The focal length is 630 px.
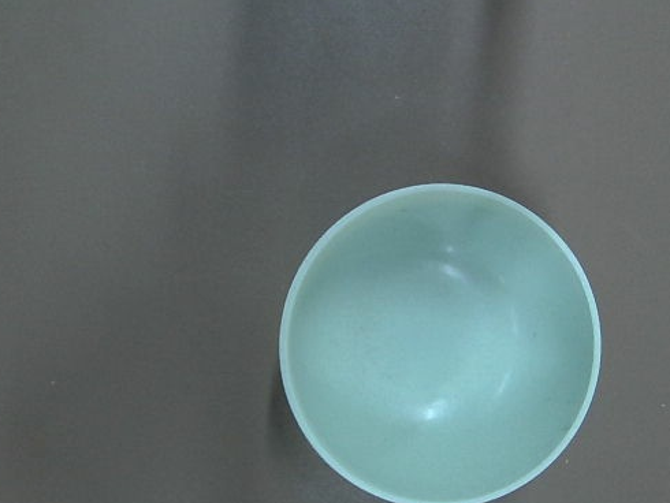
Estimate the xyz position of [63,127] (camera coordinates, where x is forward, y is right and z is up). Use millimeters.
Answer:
(313, -132, 60)

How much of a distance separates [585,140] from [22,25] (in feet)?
0.940

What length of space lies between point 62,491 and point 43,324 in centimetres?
8.1

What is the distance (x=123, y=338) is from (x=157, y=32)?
151 millimetres

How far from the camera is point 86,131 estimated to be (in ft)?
1.030

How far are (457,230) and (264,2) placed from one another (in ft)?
0.490

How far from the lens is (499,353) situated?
1.015ft

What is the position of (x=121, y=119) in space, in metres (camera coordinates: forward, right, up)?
(0.315, -0.105, 0.065)

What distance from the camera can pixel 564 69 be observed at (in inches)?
12.84

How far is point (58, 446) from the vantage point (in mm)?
307

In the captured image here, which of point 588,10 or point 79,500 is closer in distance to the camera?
point 79,500

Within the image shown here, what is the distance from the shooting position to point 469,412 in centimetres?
30.3

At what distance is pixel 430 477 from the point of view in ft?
0.901

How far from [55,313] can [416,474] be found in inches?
7.39

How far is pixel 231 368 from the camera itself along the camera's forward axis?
0.312 m

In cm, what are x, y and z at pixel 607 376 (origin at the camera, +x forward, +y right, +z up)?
(32.1, 14.1, -6.5)

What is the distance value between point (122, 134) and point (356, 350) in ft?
0.512

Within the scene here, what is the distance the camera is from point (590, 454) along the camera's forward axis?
0.319 meters

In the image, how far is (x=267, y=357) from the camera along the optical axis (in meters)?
0.314
